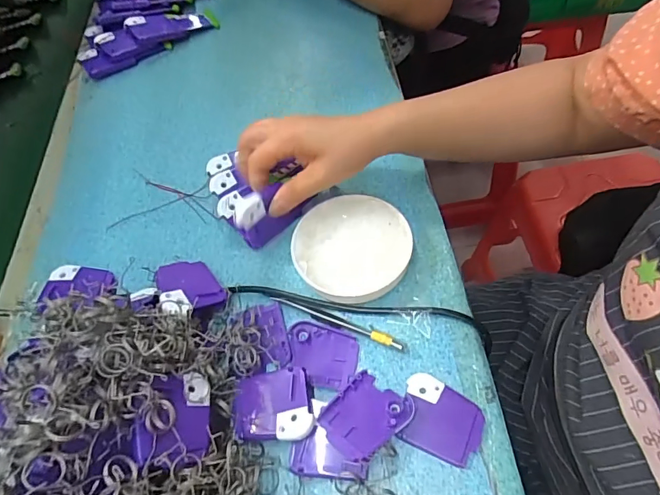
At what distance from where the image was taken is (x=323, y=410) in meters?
0.33

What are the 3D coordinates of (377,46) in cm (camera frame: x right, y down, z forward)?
(6.5, -27.0, 57.5)

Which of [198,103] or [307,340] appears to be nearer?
[307,340]

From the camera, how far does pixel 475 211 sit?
1.08m

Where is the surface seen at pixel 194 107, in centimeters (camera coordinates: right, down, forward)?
(-16.5, -17.2, 54.2)

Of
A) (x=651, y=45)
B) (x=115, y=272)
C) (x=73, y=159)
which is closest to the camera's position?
(x=651, y=45)

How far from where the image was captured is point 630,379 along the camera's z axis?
291 millimetres

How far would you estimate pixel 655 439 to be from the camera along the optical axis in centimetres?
27.6

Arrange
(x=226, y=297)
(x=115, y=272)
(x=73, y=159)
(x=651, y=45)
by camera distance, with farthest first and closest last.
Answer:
1. (x=73, y=159)
2. (x=115, y=272)
3. (x=226, y=297)
4. (x=651, y=45)

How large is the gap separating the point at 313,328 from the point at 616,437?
24.2 cm

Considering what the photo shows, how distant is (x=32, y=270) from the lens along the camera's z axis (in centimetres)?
44.7

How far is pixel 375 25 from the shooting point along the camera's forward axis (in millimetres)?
598

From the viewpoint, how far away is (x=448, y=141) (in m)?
0.39

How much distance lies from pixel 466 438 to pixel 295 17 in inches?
22.66

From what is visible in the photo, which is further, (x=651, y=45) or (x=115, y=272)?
(x=115, y=272)

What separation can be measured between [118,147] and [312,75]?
253mm

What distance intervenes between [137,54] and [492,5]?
21.49 inches

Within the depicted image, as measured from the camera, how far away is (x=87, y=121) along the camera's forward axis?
1.861ft

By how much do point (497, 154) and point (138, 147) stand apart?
16.01 inches

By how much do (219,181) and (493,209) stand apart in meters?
0.82

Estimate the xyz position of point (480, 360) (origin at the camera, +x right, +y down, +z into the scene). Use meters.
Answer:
(0.123, 0.092, 0.345)

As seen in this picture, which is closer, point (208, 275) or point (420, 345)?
point (420, 345)

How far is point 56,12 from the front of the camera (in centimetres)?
74.8
